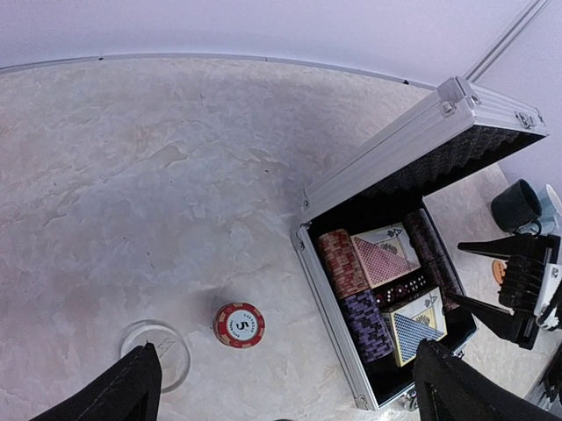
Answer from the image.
distance from the surface at (183, 97) to the surface at (110, 241) is roughly 218 mm
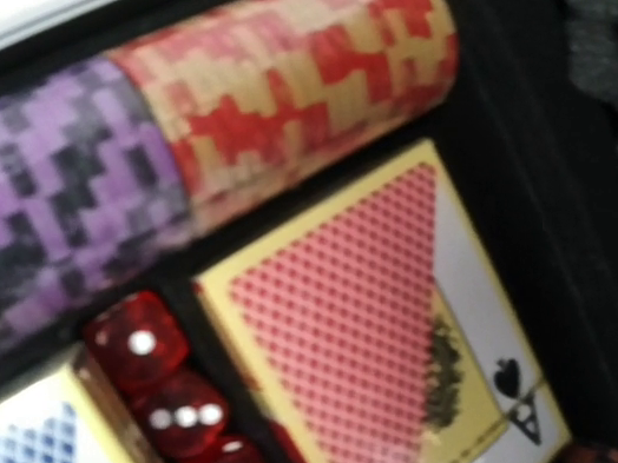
distance from the surface at (322, 212) to the surface at (557, 440) is roughly 89 mm
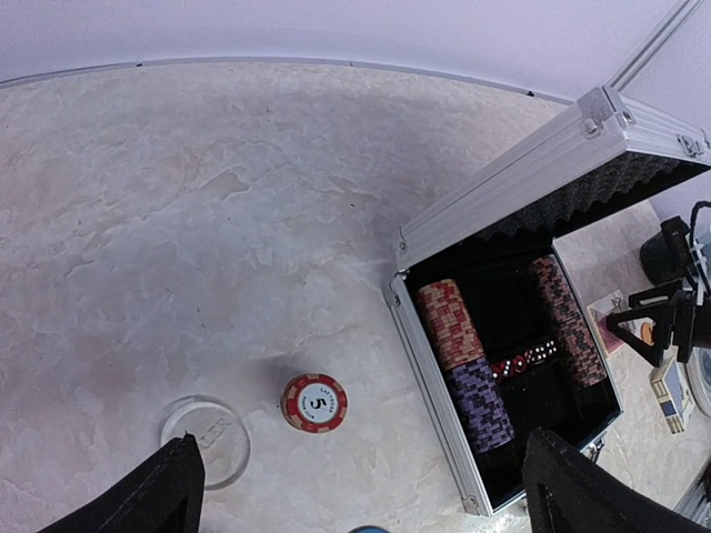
distance from the surface at (131, 396) to the surface at (480, 166) is roughly 446 mm
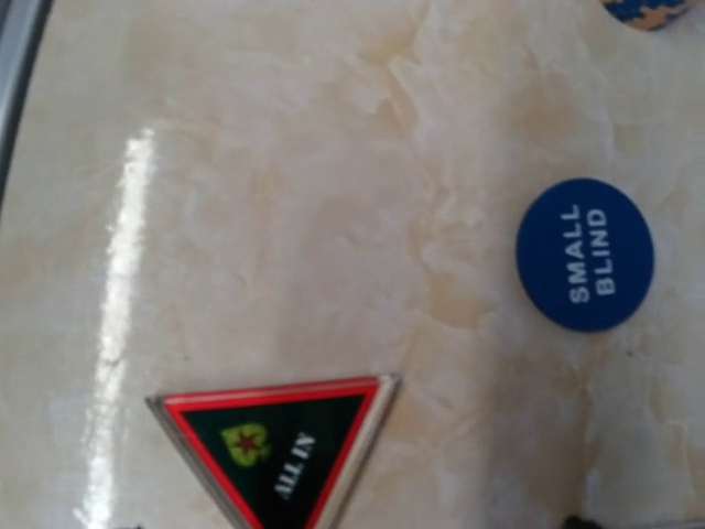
distance from the surface at (651, 65) to the surface at (299, 276) is roughly 148 mm
